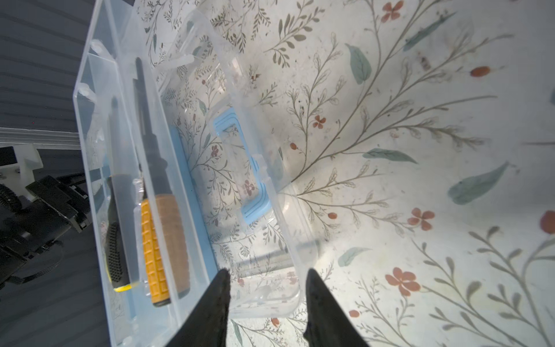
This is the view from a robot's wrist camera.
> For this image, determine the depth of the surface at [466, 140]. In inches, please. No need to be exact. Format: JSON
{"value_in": 5}
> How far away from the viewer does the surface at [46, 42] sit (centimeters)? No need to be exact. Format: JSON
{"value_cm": 47}
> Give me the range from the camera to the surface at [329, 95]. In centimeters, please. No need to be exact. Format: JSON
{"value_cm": 17}
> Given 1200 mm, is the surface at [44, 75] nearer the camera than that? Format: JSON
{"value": true}
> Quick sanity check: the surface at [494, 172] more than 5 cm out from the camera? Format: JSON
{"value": true}
